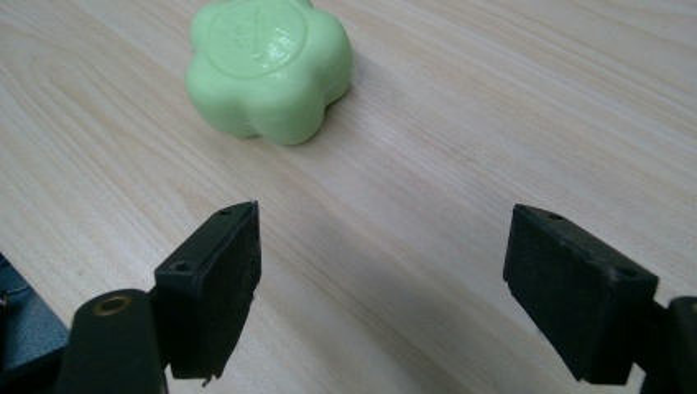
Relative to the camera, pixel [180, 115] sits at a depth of 0.167m.
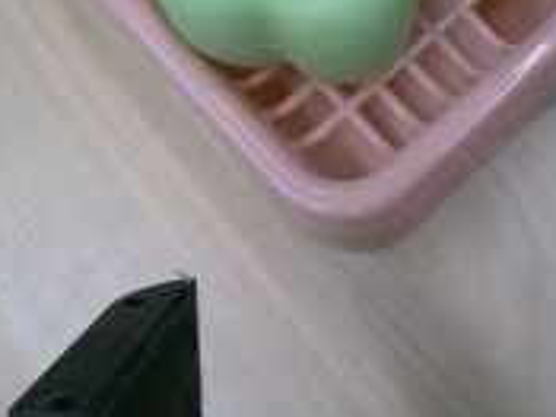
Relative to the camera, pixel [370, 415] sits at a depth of 0.159m.
